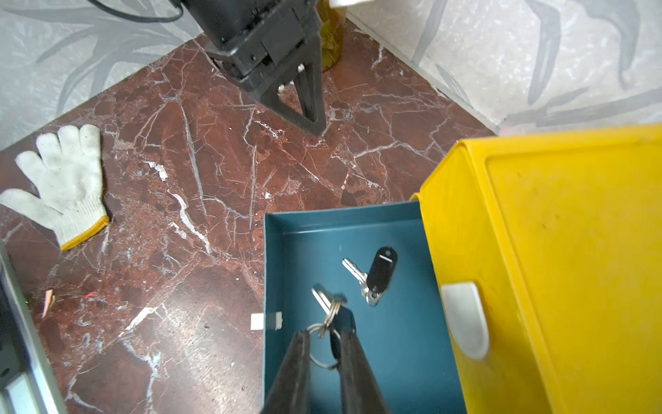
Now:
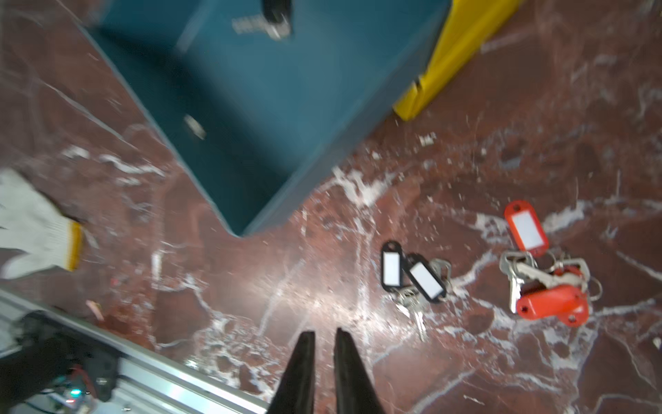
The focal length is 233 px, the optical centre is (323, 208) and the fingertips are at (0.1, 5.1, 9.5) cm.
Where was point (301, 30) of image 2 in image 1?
[382, 308]
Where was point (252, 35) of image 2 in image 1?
[350, 278]
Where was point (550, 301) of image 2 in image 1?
out of view
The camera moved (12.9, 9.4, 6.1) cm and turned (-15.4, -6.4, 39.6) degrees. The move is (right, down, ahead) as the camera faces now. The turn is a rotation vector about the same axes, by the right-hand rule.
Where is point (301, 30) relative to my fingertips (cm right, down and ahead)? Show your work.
Match in image 1: (382, 308)
Lens distortion: small, but non-square pixels can throw off triangulation
Estimated depth: about 17.8 cm
Right of the camera: about -1.7 cm
Down from the camera: about -12.7 cm
Offset = (right, down, depth) - fingertips = (-1.7, -12.7, 17.8) - (0.1, 5.1, 9.5) = (-1.8, -17.8, 8.3) cm
Would closing now pinch that exact spot? no
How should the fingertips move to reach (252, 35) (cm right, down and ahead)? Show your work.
Match in image 1: (350, 278)
Lens distortion: small, but non-square pixels can throw off triangulation
Estimated depth: about 19.0 cm
Right of the camera: about -5.8 cm
Down from the camera: about -13.2 cm
Offset = (right, down, depth) - fingertips = (-5.8, -13.2, 19.0) - (0.1, 5.1, 9.5) = (-5.9, -18.3, 9.5) cm
Would closing now pinch that exact spot? no
